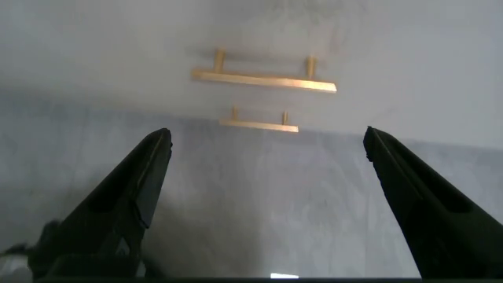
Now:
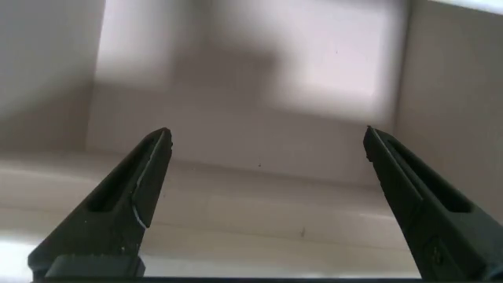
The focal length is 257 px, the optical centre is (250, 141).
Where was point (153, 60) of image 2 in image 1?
[180, 69]
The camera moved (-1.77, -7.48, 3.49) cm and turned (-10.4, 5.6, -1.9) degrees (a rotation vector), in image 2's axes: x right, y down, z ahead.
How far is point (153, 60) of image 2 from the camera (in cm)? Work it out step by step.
Match in image 1: (180, 69)
Lens distortion: small
Corrected for the turn = (180, 69) rotated by (10.4, -5.6, 1.9) degrees = (149, 9)
Parallax in y = 9 − 60 = -51 px
Pixels from centre = 9 − 141 = -132 px
Depth = (focal length × move down − pixels from centre × move ahead) ÷ parallax = (257 × (-7.48) − (-132) × 3.49) ÷ (-51) = (-1922.36 − (-460.68)) ÷ (-51) = -1461.68 ÷ (-51) = 28.7 cm
